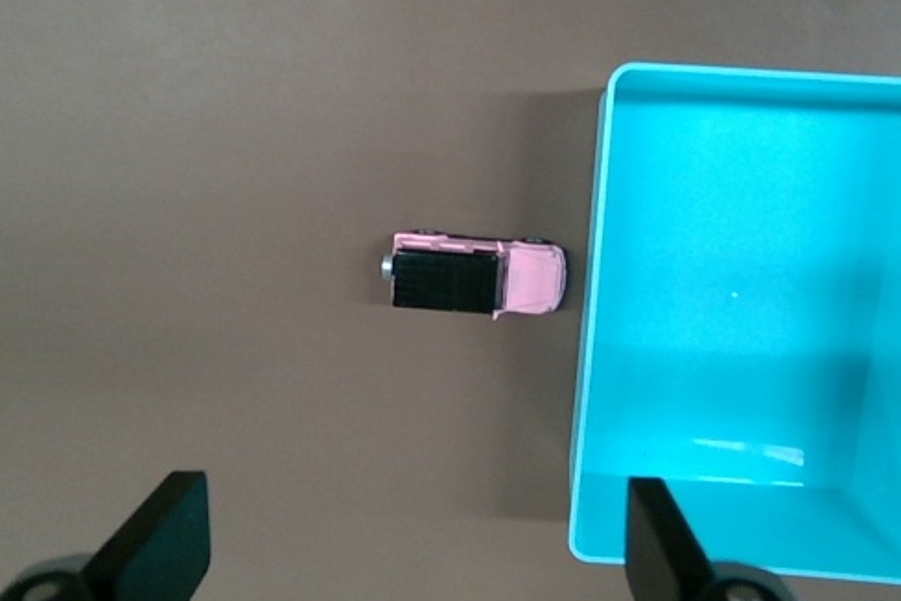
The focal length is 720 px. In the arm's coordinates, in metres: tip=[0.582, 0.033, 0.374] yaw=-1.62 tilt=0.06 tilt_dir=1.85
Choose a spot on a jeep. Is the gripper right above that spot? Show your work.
Jeep: pixel (476, 279)
Spot straight below the gripper: (475, 257)
Gap right in the picture ≈ 0.000 m
Gap up in the picture ≈ -0.015 m
Picture right, in the arm's axes = (cos(yaw), sin(yaw)) = (cos(-1.62), sin(-1.62)) = (-0.049, -0.999)
Picture up, in the arm's axes = (-sin(yaw), cos(yaw)) = (0.999, -0.049)
Move = gap right · picture right + gap up · picture up = 0.000 · (-0.049, -0.999) + (-0.015) · (0.999, -0.049) = (-0.015, 0.001) m
New position = tip + move = (0.582, 0.033) + (-0.015, 0.001) = (0.567, 0.034) m
Length of the move = √((-0.015)² + 0.001²) = 0.015 m
Lined up (within 0.02 m)? 0.015 < 0.02, so yes
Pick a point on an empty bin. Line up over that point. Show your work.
Empty bin: pixel (763, 319)
Spot straight below the gripper: (475, 257)
Gap right in the picture ≈ 0.200 m
Gap up in the picture ≈ -0.049 m
Picture right, in the arm's axes = (cos(yaw), sin(yaw)) = (cos(-1.62), sin(-1.62)) = (-0.049, -0.999)
Picture up, in the arm's axes = (-sin(yaw), cos(yaw)) = (0.999, -0.049)
Move = gap right · picture right + gap up · picture up = 0.200 · (-0.049, -0.999) + (-0.049) · (0.999, -0.049) = (-0.059, -0.197) m
New position = tip + move = (0.582, 0.033) + (-0.059, -0.197) = (0.523, -0.164) m
Length of the move = √((-0.059)² + (-0.197)²) = 0.206 m
Lined up to begin with (within 0.02 m)? 0.206 ≥ 0.02, so no
